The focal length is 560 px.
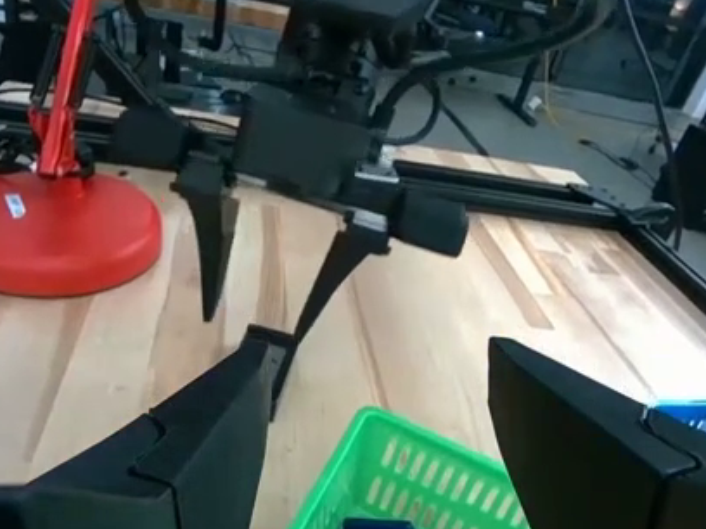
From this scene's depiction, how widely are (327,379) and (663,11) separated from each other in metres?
5.244

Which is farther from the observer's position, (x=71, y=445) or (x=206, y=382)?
(x=71, y=445)

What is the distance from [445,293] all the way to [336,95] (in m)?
0.241

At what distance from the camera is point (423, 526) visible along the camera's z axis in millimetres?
267

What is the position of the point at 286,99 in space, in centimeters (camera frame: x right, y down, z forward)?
(-2.8, -7.0, 23.8)

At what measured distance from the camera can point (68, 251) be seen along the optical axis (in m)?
0.365

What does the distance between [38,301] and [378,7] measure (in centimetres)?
28.2

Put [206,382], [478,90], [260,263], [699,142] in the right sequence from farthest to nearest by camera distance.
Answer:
[478,90] → [699,142] → [260,263] → [206,382]

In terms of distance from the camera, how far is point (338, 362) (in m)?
0.370

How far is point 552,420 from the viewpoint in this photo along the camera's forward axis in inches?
3.19

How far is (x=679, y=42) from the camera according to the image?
4.411m

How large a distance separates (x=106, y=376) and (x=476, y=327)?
267mm

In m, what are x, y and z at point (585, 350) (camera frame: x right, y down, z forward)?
(0.183, 0.068, 0.447)

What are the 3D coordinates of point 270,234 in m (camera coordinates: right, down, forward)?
(-0.072, -0.026, 0.492)

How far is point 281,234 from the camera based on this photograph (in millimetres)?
495

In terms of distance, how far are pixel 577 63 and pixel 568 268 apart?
494.3cm

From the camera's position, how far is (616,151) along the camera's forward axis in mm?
3928

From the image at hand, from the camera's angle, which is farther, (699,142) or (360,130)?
(699,142)

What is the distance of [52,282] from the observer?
355 mm

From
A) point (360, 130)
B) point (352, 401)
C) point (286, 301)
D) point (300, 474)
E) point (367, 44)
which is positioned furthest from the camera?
point (286, 301)

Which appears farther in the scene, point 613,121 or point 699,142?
point 613,121

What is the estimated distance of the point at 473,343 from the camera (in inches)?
16.64

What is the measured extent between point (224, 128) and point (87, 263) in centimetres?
30.8
